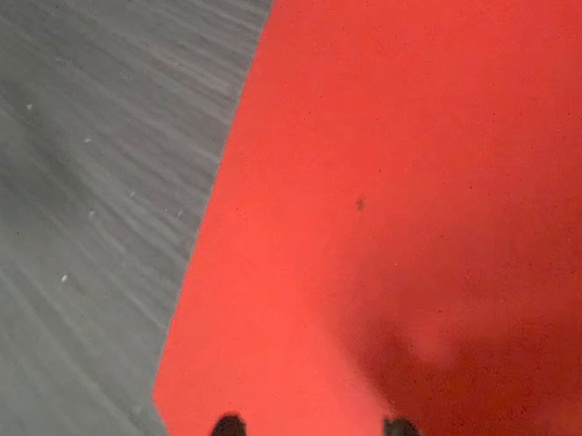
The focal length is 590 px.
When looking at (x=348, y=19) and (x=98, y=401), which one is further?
(x=98, y=401)

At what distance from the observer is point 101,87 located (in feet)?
0.603

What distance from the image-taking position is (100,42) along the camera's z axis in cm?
18.1

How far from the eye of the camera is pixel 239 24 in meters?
0.144

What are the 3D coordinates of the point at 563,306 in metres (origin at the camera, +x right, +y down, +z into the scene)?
(0.048, 0.014, 0.107)

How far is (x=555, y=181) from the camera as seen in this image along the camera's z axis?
0.103 m

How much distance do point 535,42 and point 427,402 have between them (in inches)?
2.78

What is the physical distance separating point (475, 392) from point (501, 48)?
0.204 feet

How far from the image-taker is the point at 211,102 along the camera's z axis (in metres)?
0.154

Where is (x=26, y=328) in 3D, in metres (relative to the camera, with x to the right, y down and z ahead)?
(-0.094, 0.035, 0.227)

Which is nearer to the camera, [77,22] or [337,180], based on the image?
[337,180]

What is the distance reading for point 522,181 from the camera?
0.106m

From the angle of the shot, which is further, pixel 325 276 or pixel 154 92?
pixel 154 92

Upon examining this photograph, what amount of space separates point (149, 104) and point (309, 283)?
7.0 centimetres

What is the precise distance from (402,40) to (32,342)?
17.5 centimetres

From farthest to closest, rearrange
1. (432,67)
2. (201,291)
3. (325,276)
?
(201,291) > (325,276) > (432,67)

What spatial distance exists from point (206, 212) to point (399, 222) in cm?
5.6

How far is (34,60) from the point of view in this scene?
205 mm

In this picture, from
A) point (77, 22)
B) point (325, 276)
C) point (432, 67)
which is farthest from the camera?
point (77, 22)

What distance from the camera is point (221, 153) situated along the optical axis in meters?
0.154

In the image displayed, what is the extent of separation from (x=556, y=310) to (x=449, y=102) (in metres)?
0.040

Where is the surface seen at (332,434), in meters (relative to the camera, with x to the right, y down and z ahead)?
(0.010, 0.043, 0.141)

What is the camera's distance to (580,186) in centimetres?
10.1
